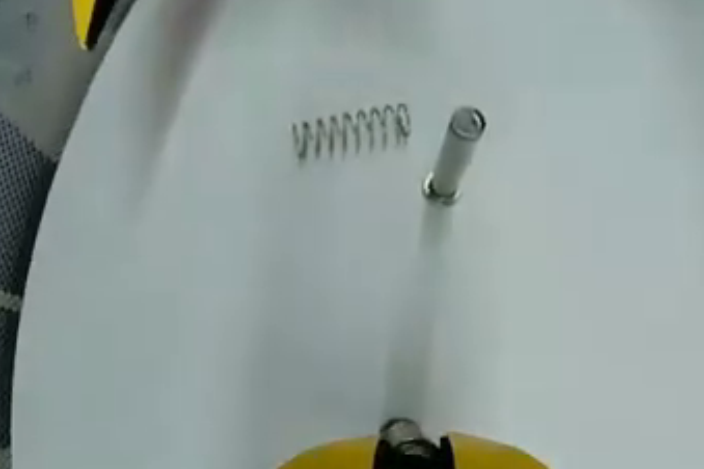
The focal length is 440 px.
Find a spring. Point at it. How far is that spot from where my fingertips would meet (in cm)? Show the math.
Where the fingertips would meet: pixel (412, 449), depth ~ 12.5 cm
Spring: pixel (335, 131), depth ~ 19.7 cm
Ahead = object depth - fingertip depth = 19.7 - 12.5 = 7.2 cm
Right of the fingertips ~ -3.4 cm
Down from the fingertips ~ -11.6 cm
Distance = sqrt(ahead**2 + right**2 + down**2) = sqrt(7.2**2 + (-3.4)**2 + (-11.6)**2) = 14.1 cm
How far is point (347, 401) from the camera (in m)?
0.165
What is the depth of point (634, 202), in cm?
20.0
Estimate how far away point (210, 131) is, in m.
0.193
